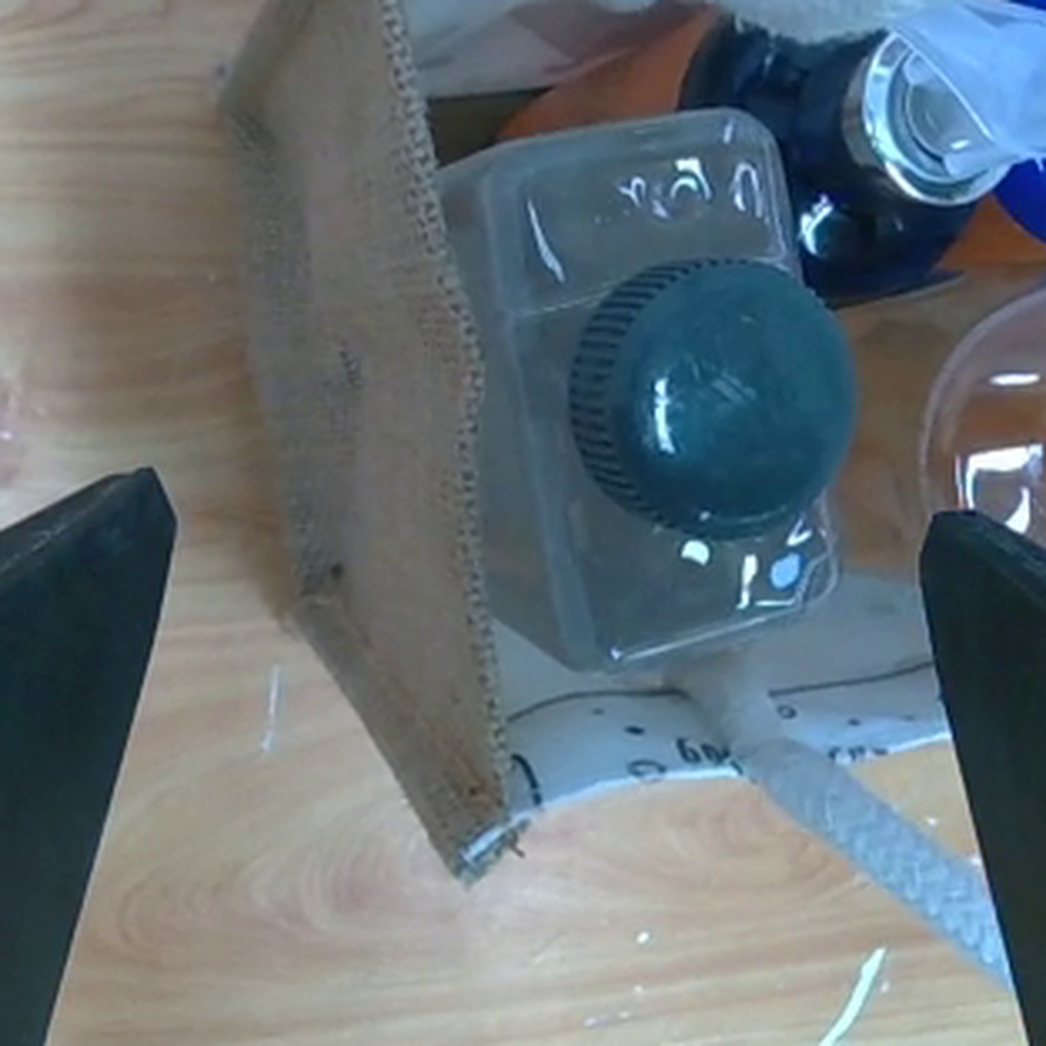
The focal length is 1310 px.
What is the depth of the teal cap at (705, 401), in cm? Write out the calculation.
Physical size: about 3.6 cm
Endpoints: (569, 401), (853, 401)
Size in the image = 853 - 569 = 284 px
Depth = focal length * physical size / size in the image = 1310 * 3.6 / 284 = 16.6 cm
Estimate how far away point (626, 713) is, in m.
0.20
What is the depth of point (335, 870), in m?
0.33
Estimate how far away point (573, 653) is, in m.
0.17
